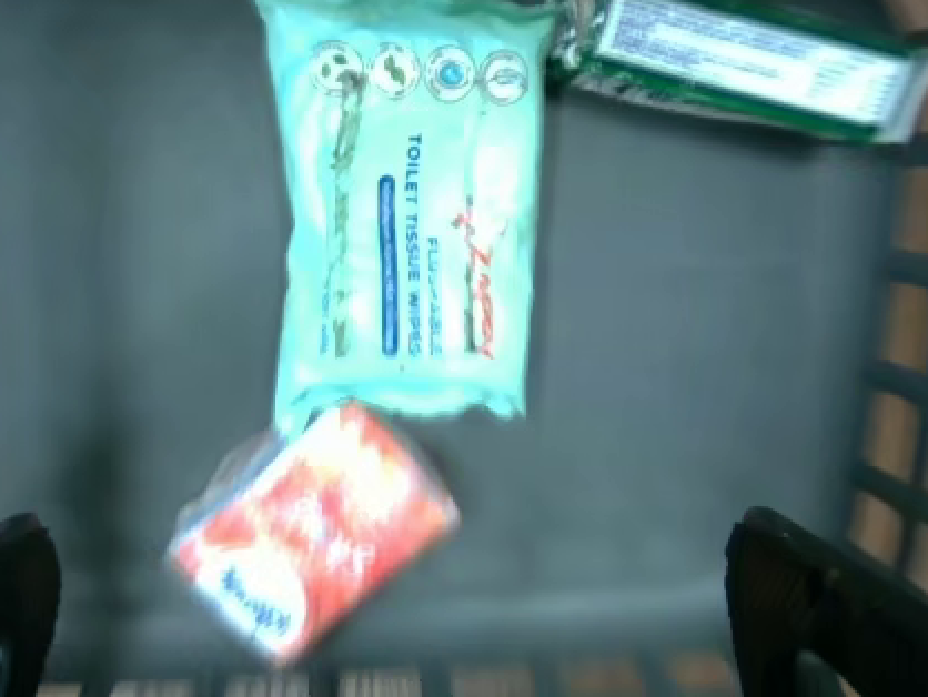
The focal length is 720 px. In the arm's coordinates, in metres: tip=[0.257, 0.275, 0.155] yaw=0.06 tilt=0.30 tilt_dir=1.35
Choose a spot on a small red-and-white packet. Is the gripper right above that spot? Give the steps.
Small red-and-white packet: pixel (307, 527)
Spot straight below the gripper: (357, 350)
Error right in the image ≈ -0.014 m
Error up in the image ≈ -0.054 m
Image right, in the arm's axes = (cos(yaw), sin(yaw)) = (cos(0.06), sin(0.06)) = (0.998, 0.060)
Image up, in the arm's axes = (-sin(yaw), cos(yaw)) = (-0.060, 0.998)
Move = error right × image right + error up × image up = -0.014 × (0.998, 0.060) + (-0.054) × (-0.060, 0.998) = (-0.011, -0.055) m
Target = tip + move = (0.257, 0.275) + (-0.011, -0.055) = (0.246, 0.220) m
Distance to move = √((-0.011)² + (-0.055)²) = 0.056 m
Lined up (within 0.02 m)? 0.056 ≥ 0.02, so no
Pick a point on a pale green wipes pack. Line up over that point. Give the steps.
Pale green wipes pack: pixel (405, 61)
Spot straight below the gripper: (357, 350)
Error right in the image ≈ 0.013 m
Error up in the image ≈ 0.080 m
Image right, in the arm's axes = (cos(yaw), sin(yaw)) = (cos(0.06), sin(0.06)) = (0.998, 0.060)
Image up, in the arm's axes = (-sin(yaw), cos(yaw)) = (-0.060, 0.998)
Move = error right × image right + error up × image up = 0.013 × (0.998, 0.060) + 0.080 × (-0.060, 0.998) = (0.008, 0.081) m
Target = tip + move = (0.257, 0.275) + (0.008, 0.081) = (0.265, 0.356) m
Distance to move = √(0.008² + 0.081²) = 0.081 m
Lined up before the move (within 0.02 m)? 0.081 ≥ 0.02, so no
